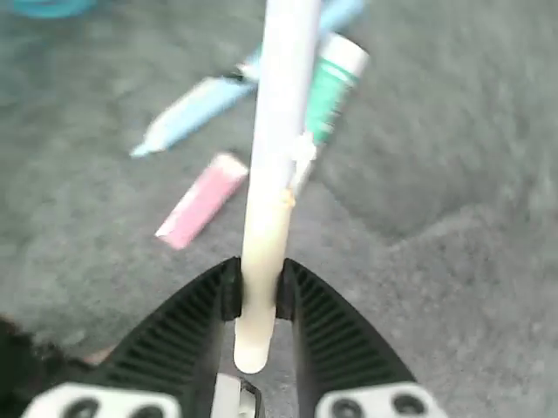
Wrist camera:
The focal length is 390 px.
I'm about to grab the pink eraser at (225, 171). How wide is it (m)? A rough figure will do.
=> 0.02
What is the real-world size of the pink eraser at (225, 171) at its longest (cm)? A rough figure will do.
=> 6
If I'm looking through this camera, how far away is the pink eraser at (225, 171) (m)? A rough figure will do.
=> 0.21
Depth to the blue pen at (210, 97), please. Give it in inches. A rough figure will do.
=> 8
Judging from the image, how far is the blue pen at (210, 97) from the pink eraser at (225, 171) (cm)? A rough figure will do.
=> 4
